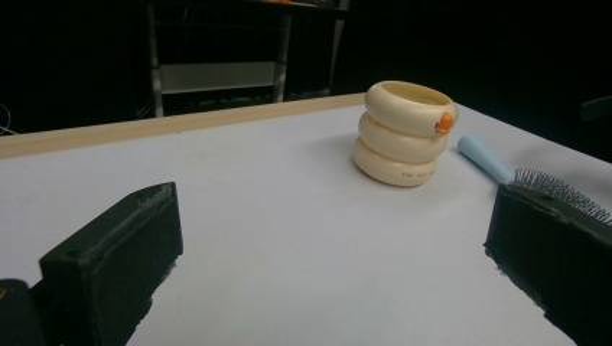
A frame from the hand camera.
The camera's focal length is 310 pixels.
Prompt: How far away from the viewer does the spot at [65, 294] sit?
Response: 2.1 inches

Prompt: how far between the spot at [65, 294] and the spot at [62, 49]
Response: 56.7 inches

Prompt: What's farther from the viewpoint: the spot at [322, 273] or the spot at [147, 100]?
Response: the spot at [147, 100]

